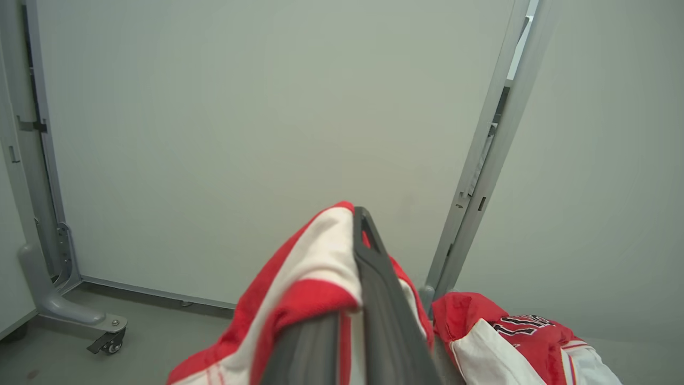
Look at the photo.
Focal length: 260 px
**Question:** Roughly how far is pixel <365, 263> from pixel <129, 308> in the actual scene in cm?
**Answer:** About 95.3 cm.

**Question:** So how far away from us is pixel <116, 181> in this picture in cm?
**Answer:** About 61.7 cm.

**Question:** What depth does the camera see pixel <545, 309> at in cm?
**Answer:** About 69.6 cm.

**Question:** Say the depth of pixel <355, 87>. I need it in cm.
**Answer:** About 54.6 cm.

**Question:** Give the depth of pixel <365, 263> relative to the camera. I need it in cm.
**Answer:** About 7.6 cm.

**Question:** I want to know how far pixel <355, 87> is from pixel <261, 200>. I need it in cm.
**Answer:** About 33.4 cm.

